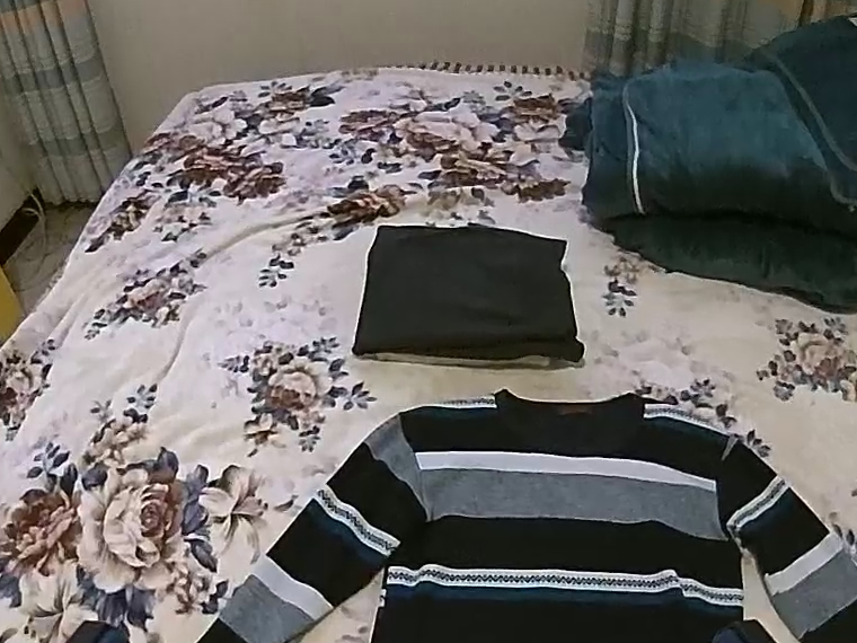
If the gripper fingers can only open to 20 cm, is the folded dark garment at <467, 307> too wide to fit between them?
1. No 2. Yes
2
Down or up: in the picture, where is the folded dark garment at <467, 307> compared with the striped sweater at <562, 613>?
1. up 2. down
1
